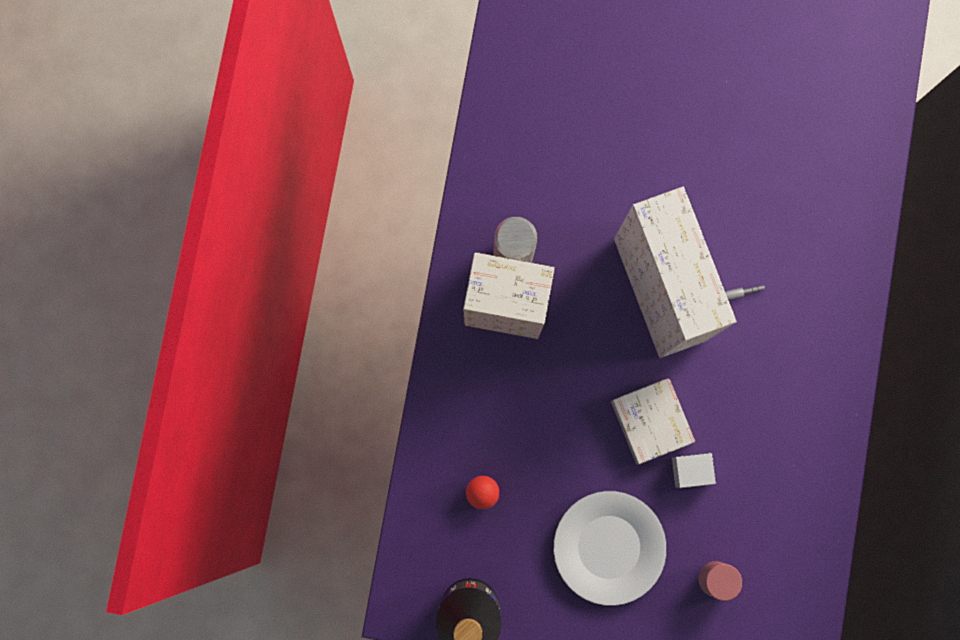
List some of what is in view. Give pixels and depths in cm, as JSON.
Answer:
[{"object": "block", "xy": [693, 470], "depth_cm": 168.1}, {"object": "ball", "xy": [482, 492], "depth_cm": 167.3}]

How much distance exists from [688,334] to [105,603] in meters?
1.54

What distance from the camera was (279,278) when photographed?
2.25m

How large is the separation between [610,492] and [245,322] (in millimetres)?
658

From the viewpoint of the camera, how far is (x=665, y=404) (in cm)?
170.2

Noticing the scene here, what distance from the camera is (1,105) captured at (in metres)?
2.70

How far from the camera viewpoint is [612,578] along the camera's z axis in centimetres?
169.8

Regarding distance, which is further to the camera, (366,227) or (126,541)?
(366,227)

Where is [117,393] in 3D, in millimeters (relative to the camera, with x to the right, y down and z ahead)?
(-727, 147, 2630)

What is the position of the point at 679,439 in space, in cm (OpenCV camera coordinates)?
(25.8, 15.4, 169.6)

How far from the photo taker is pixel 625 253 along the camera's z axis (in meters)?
1.71

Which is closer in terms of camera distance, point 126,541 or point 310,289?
point 126,541

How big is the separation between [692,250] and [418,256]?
3.917 ft

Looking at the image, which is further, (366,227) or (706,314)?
(366,227)

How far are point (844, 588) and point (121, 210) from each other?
5.416ft

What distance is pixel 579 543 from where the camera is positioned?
5.589 ft

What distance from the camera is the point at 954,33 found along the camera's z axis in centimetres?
272.4

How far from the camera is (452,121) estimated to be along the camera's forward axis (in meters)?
2.70
